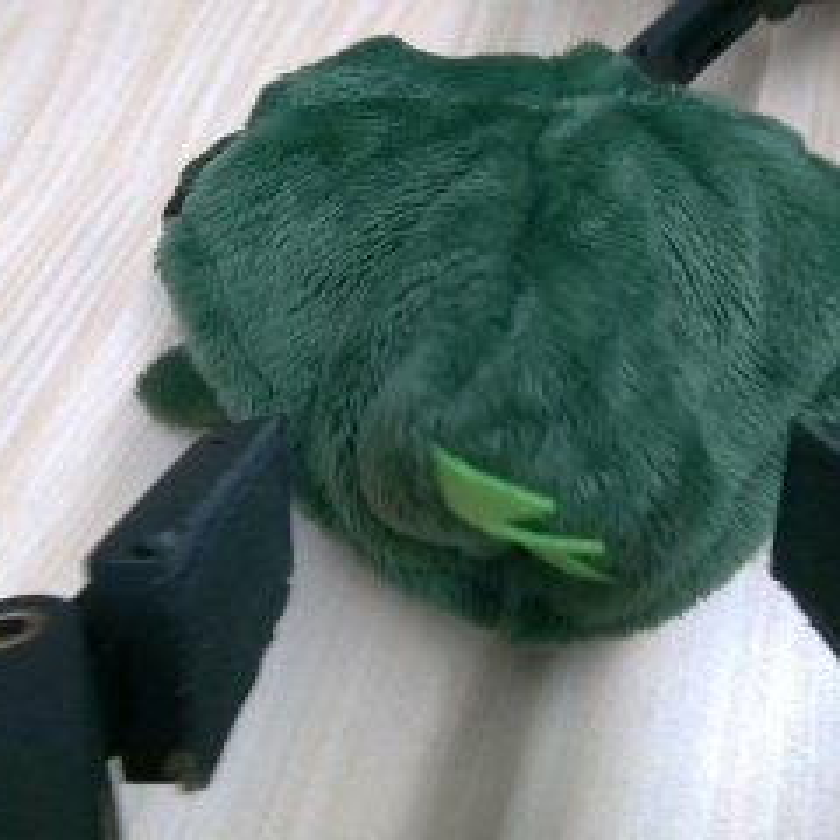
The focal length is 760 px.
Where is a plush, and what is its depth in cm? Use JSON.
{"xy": [526, 271], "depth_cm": 12.8}
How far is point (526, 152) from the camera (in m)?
0.14
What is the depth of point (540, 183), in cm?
13.6
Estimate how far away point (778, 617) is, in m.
0.17
